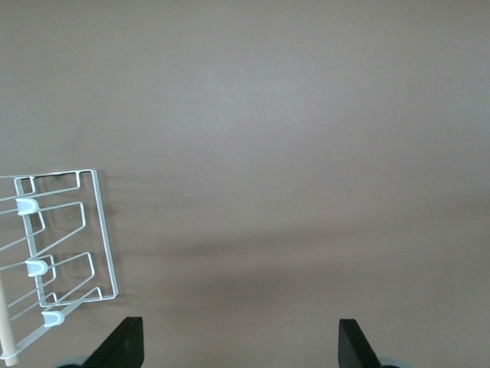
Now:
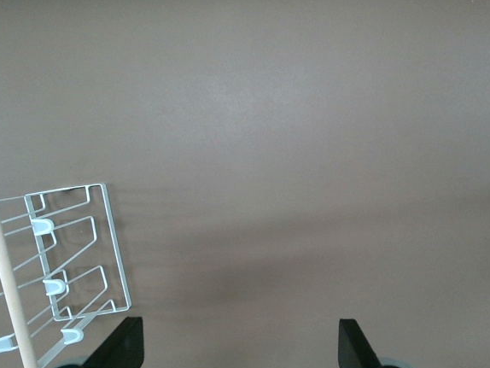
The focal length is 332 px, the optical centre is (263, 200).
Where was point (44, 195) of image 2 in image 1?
[35, 178]
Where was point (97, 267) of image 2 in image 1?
[85, 253]
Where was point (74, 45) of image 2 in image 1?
[70, 30]
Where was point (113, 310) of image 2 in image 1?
[100, 298]
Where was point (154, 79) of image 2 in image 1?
[148, 67]
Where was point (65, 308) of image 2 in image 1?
[51, 294]
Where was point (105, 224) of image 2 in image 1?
[94, 210]
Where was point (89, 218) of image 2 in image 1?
[78, 203]
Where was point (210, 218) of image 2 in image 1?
[200, 208]
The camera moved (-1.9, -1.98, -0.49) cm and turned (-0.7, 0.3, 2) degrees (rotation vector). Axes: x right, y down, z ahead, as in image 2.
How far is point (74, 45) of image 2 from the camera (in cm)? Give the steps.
Match in image 1: (70, 30)
Lens distortion: small
Without the rotation = (70, 30) rotated by (0.7, -0.3, -2) degrees = (60, 31)
Parallax in x = 60 - 74 = -14 px
Pixels from centre = 60 - 263 = -203 px
Depth = (focal length * move right - pixels from centre * move ahead) / parallax = (332 * (-1.9) - (-203) * (-0.49)) / (-14) = (-630.8 - 99.47) / (-14) = -730.27 / (-14) = 52.2 cm
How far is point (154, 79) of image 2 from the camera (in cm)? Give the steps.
Match in image 1: (148, 67)
Lens distortion: small
Without the rotation = (148, 67) rotated by (0.7, -0.3, -2) degrees = (141, 66)
Parallax in x = 141 - 154 = -13 px
Pixels from centre = 141 - 263 = -122 px
Depth = (focal length * move right - pixels from centre * move ahead) / parallax = (332 * (-1.9) - (-122) * (-0.49)) / (-13) = (-630.8 - 59.78) / (-13) = -690.58 / (-13) = 53.1 cm
